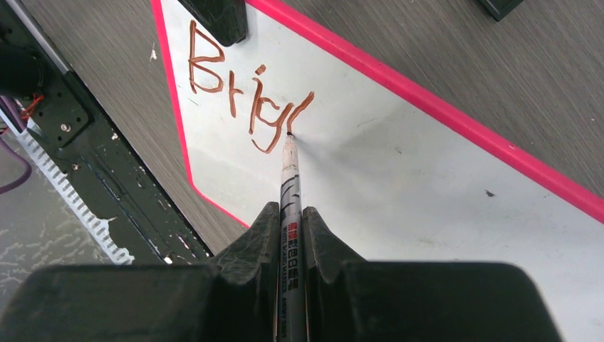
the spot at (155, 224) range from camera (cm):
40.8
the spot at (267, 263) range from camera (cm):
8.2
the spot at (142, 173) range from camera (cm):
40.1
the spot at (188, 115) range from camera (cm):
22.6
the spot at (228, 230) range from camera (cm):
39.4
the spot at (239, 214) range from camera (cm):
35.2
